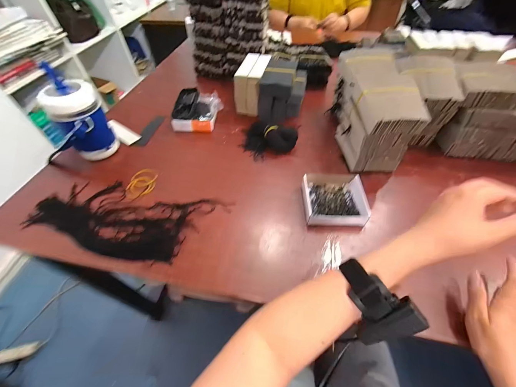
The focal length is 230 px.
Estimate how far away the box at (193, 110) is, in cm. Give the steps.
Endpoints: (173, 108), (222, 108)
True size ≈ 12.8 cm
Apparent size = 222 - 173 = 49 px
Depth = focal length × true size / apparent size = 230 × 12.8 / 49 = 60.1 cm
